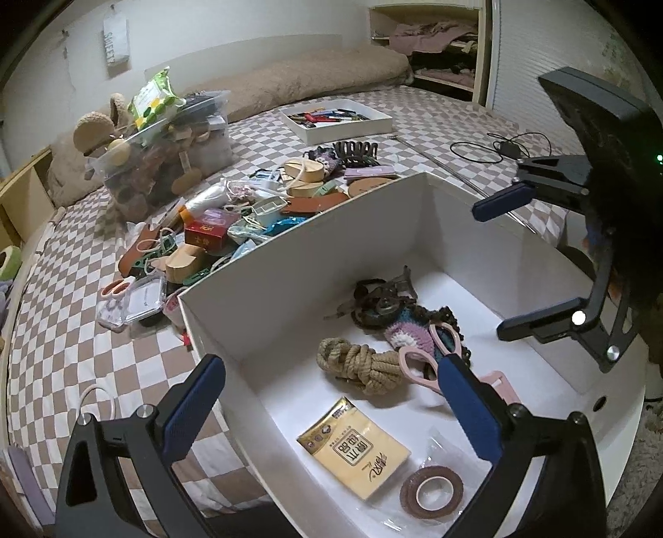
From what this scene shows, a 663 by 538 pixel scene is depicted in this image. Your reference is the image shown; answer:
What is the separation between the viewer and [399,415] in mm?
197

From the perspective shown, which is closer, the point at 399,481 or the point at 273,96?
the point at 399,481

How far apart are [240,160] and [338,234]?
509 mm

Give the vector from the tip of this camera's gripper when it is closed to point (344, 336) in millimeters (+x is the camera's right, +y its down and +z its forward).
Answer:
(16, 17, 121)

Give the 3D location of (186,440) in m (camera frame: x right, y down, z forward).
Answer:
(-0.049, 0.054, 0.066)

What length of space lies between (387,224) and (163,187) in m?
0.528

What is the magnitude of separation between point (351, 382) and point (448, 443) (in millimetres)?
106

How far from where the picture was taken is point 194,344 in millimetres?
128

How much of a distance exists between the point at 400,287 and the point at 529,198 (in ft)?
0.541

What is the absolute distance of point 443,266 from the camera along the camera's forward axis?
0.955 ft

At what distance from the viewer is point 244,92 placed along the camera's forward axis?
0.805 metres

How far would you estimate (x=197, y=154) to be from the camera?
49.6 cm

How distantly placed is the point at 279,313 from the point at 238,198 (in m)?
0.273

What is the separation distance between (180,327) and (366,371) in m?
0.222

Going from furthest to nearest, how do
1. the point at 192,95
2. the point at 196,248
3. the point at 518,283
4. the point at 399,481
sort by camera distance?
the point at 192,95 > the point at 196,248 > the point at 518,283 > the point at 399,481

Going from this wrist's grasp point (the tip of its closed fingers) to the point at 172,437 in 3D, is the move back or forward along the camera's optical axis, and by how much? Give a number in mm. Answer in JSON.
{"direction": "back", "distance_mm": 72}

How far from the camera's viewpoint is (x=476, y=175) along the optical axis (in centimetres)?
46.0

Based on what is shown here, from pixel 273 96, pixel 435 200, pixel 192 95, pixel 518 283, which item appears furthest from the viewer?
pixel 273 96

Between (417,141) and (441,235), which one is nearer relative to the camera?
(441,235)

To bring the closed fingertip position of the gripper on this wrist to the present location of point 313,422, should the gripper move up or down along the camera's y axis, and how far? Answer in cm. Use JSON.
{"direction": "down", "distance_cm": 8.6}

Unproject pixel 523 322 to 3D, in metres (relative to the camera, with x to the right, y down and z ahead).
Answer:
(0.100, 0.019, 0.102)

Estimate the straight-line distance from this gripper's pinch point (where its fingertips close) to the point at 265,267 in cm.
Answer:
9.3

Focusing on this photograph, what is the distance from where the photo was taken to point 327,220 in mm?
204

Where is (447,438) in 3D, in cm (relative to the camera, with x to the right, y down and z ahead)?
(10.4, 13.5, 17.7)

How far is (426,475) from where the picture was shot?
0.460 ft

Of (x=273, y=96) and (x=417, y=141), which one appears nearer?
(x=417, y=141)

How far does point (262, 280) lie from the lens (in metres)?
0.199
